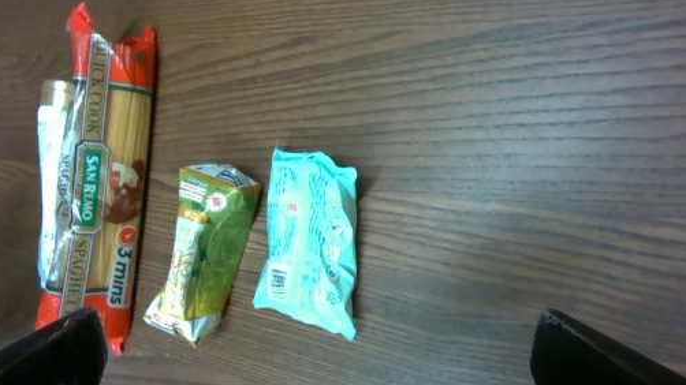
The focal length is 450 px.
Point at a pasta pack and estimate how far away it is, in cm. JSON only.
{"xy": [96, 111], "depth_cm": 37.8}
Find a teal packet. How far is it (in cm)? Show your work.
Position in the image: (309, 273)
Edge pixels: (303, 320), (325, 155)
Size in the image = √((325 - 303)² + (320 - 155)²) = 166 px
Physical size ≈ 12.2 cm
Distance = focal length · physical size / size in the image = 450 · 12.2 / 166 = 33.1 cm
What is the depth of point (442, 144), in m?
0.308
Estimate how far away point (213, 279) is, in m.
0.350
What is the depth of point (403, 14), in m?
0.325
